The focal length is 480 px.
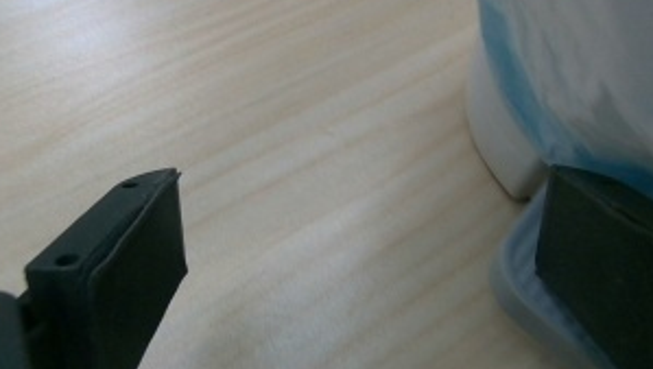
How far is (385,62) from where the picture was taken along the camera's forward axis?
172mm

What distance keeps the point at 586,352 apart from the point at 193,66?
0.488 ft

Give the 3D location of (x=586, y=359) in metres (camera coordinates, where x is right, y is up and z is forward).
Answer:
(0.061, -0.041, 0.114)

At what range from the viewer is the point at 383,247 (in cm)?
13.9

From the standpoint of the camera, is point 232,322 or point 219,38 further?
point 219,38

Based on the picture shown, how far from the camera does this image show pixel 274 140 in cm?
15.5

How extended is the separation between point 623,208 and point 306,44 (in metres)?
0.126

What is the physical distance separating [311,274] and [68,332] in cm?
7.5

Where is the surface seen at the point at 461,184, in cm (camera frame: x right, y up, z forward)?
(4.2, 0.0, 14.9)

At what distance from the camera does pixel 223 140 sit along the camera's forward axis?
15.5cm

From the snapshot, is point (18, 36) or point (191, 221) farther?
point (18, 36)

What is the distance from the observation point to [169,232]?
92 mm

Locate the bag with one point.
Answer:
[623,38]

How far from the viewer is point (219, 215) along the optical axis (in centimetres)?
14.3

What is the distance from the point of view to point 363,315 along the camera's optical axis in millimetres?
130

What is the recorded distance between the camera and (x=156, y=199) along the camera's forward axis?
8.6 cm

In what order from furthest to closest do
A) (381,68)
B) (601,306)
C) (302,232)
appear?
(381,68) → (302,232) → (601,306)

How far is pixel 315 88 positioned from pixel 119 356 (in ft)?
0.371
